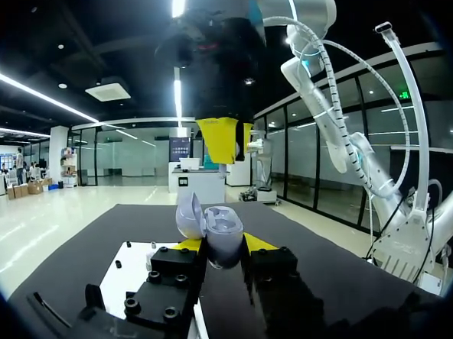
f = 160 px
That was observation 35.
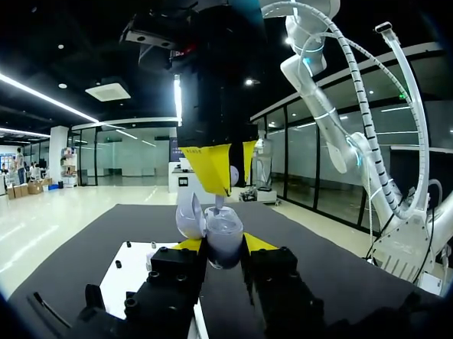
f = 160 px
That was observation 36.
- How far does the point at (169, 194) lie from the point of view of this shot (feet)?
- The z-distance from the camera to the point at (169, 194) is 11.8 feet.
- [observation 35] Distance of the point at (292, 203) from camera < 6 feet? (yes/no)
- No
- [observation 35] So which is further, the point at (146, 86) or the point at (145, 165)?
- Looking at the point at (146, 86) and the point at (145, 165), the one further back is the point at (145, 165).
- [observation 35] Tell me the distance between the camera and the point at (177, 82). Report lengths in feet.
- Judging by eye, the point at (177, 82) is 9.0 feet from the camera.
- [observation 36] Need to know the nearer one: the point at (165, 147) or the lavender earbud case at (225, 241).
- Weighing the point at (165, 147) against the lavender earbud case at (225, 241) for camera distance, the nearer is the lavender earbud case at (225, 241).
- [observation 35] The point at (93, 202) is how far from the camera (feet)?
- The camera sees the point at (93, 202) at a depth of 8.1 feet.
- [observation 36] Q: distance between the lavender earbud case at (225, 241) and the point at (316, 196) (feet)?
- Measured point to point, the lavender earbud case at (225, 241) and the point at (316, 196) are 9.3 feet apart.
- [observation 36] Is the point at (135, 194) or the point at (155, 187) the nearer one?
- The nearer to the camera, of the point at (135, 194) and the point at (155, 187), is the point at (135, 194).
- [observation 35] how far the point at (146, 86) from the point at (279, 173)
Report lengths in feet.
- The distance separating the point at (146, 86) and the point at (279, 173) is roughly 12.2 feet.
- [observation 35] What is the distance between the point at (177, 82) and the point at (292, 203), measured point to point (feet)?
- Going straight from the point at (177, 82) to the point at (292, 203) covers 10.9 feet.
